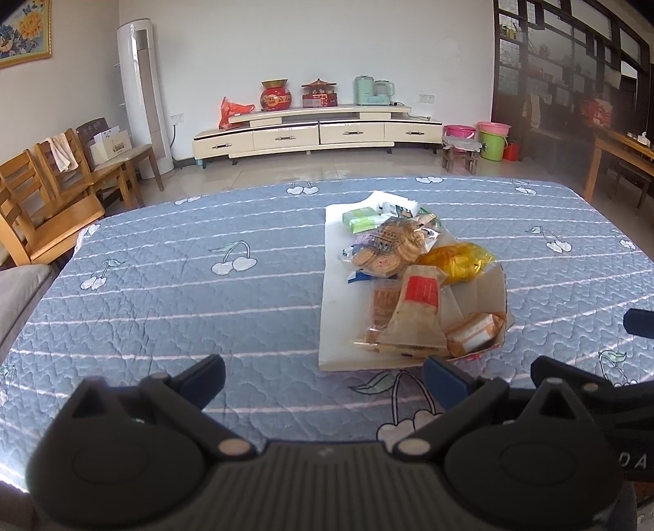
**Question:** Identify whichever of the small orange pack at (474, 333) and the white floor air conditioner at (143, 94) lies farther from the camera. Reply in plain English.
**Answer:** the white floor air conditioner

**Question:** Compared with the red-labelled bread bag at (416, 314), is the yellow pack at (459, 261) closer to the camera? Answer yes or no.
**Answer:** no

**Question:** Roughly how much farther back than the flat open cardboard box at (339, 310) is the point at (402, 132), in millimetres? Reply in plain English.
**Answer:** Something like 1968mm.

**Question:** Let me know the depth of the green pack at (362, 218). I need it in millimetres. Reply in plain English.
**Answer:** 425mm or so.

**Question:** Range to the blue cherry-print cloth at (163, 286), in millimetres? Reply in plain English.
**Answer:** Around 374mm.

